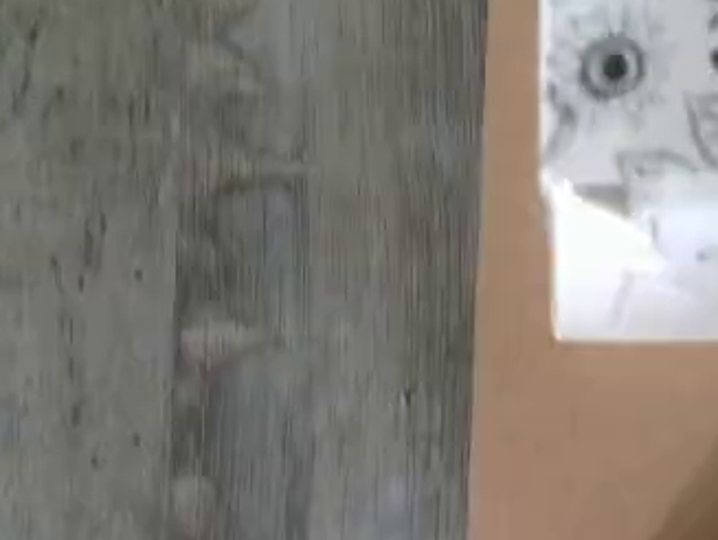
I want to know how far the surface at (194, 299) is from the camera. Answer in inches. 16
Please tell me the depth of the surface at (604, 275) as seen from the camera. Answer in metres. 0.18
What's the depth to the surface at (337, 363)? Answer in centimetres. 39
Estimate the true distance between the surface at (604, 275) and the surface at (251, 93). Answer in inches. 9
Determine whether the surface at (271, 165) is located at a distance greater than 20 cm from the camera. Yes.
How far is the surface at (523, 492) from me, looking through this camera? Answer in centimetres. 31
